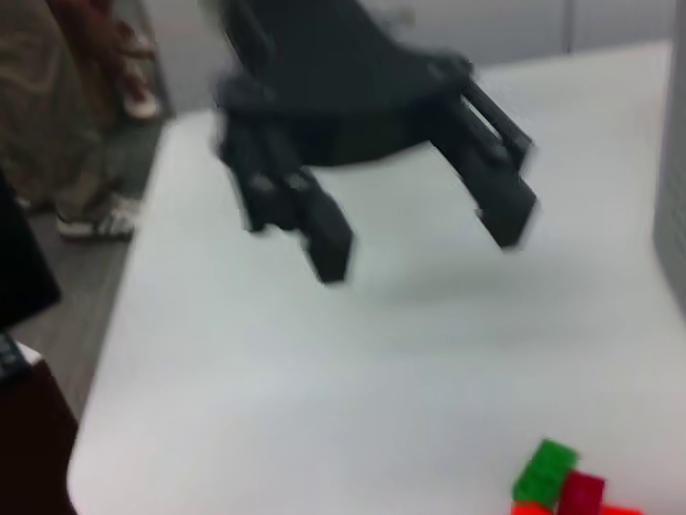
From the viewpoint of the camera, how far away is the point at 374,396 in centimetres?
39.3

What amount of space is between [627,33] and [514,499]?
1.898 ft

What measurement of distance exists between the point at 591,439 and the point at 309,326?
16.3 centimetres

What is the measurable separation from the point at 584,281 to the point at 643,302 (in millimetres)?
33

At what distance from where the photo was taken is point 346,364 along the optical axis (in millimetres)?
414

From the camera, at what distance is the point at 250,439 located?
382mm

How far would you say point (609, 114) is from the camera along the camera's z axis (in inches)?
22.72

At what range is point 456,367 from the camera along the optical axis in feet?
1.31

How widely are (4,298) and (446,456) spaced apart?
43.7cm

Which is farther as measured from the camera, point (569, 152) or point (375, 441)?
point (569, 152)

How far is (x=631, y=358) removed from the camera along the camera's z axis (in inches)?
15.32

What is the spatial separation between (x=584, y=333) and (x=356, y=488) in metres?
0.14

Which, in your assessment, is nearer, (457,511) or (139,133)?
(457,511)

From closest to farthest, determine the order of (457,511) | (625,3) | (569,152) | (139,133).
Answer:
(457,511) → (569,152) → (625,3) → (139,133)

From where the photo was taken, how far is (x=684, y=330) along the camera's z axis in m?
0.40

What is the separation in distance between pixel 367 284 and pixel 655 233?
0.16 m

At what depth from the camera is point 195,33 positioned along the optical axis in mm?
778

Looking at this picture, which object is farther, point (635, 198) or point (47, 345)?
point (47, 345)

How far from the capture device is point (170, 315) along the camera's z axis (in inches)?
18.35

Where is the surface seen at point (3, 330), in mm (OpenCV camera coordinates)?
(-278, 60, 656)

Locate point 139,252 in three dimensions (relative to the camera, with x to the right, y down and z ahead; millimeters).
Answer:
(-134, -3, 523)

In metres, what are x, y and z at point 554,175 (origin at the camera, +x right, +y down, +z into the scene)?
(0.140, -0.054, 0.526)

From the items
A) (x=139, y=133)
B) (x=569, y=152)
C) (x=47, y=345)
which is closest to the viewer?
(x=569, y=152)
